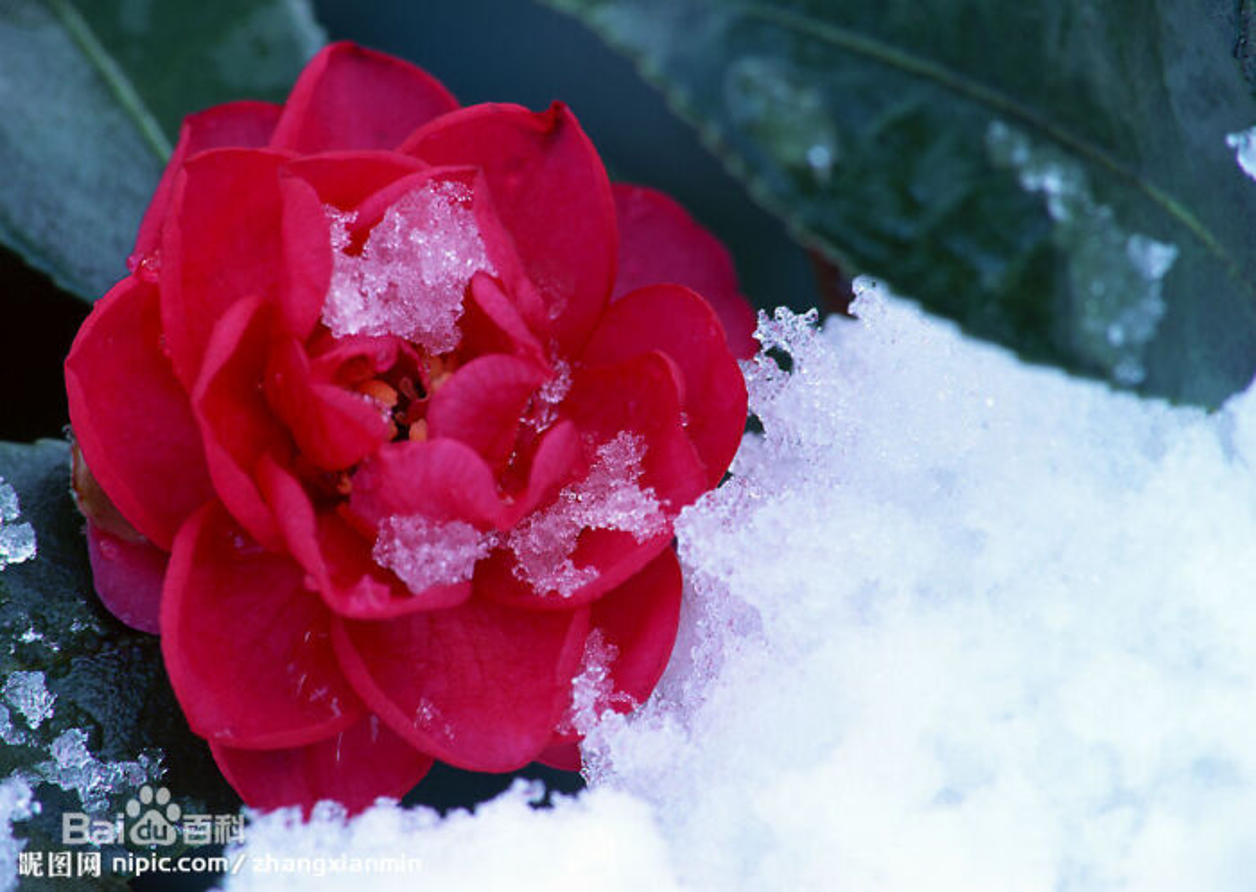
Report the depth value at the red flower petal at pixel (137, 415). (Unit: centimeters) Approximately 16.5 centimeters.
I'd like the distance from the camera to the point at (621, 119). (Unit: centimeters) Approximately 23.3 centimeters.
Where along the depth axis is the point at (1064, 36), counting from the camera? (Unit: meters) Approximately 0.163 meters.
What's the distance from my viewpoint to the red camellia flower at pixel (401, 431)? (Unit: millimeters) Approximately 172 millimeters.
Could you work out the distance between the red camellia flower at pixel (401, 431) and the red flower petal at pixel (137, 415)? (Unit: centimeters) Approximately 2.5 centimeters.
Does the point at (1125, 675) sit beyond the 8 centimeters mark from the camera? Yes.
